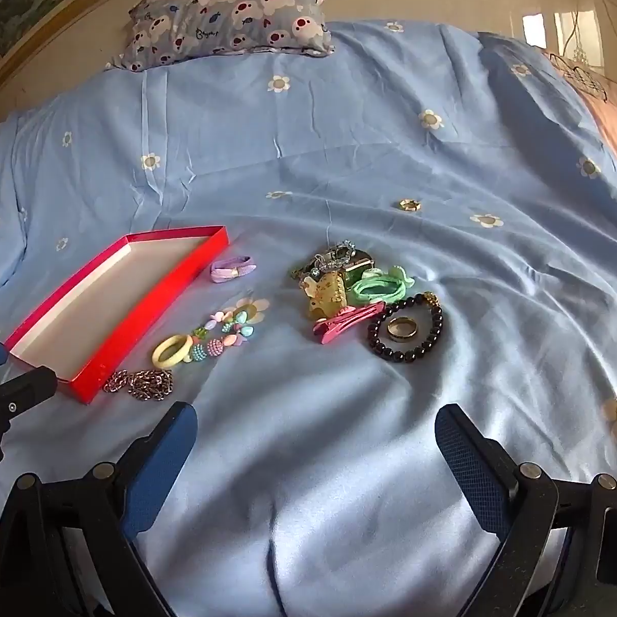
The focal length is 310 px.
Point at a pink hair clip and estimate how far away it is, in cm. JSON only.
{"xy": [325, 329], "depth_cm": 22.9}
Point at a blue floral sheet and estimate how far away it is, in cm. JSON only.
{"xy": [314, 507], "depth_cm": 12.8}
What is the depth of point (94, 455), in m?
0.160
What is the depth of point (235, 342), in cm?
23.6
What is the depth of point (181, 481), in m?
0.141
